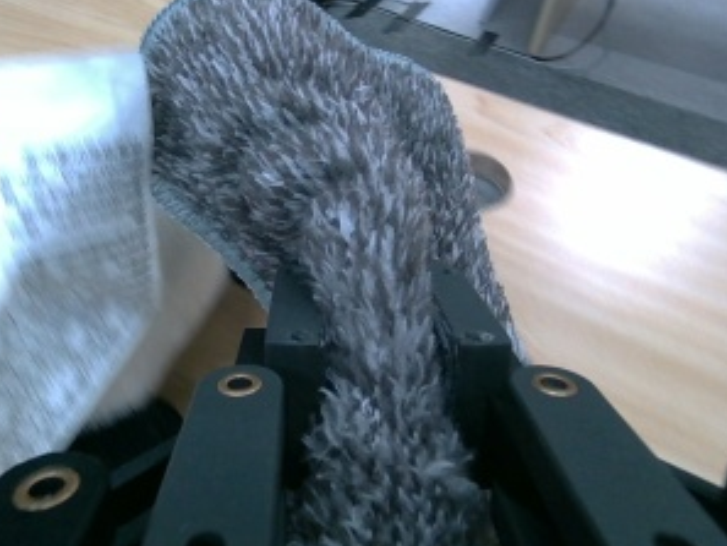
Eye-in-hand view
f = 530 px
Q1. I'd like to know the distance between the spot at x=463, y=55 and the spot at x=559, y=219. Answer in mm. Answer in JSON.
A1. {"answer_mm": 1324}

Q2. Nearer to camera: the spot at x=419, y=265, or the spot at x=559, y=219? Answer in JSON.
A2. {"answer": "spot at x=419, y=265"}

Q3. Looking at this photo, is the spot at x=600, y=530 or the spot at x=463, y=55 farther from where the picture was taken? Answer in JSON.
A3. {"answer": "spot at x=463, y=55"}

Q4. Tell me the distance from the viewpoint to the spot at x=123, y=490. Answer in mm. Answer in JSON.
A4. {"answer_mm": 61}

Q5. The spot at x=718, y=539: more than 21 mm from the lens or not? Answer in JSON.
A5. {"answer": true}

Q6. Depth estimate for the spot at x=223, y=206, please. Answer in mm. Answer in JSON.
A6. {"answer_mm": 104}

